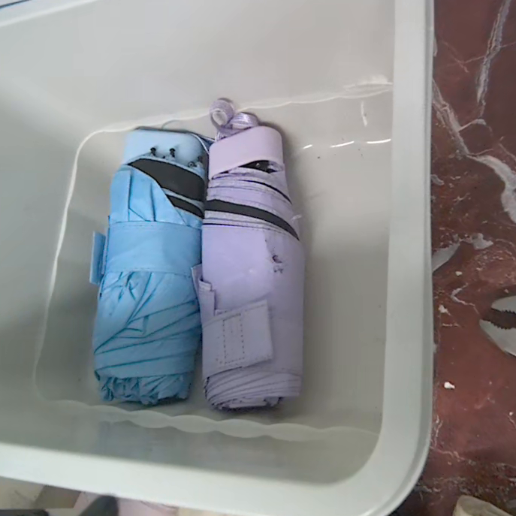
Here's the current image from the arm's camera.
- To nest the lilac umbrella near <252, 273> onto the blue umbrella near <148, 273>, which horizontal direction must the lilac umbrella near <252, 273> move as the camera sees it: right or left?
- Left.
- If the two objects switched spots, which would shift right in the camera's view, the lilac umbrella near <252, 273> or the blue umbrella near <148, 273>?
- The blue umbrella.
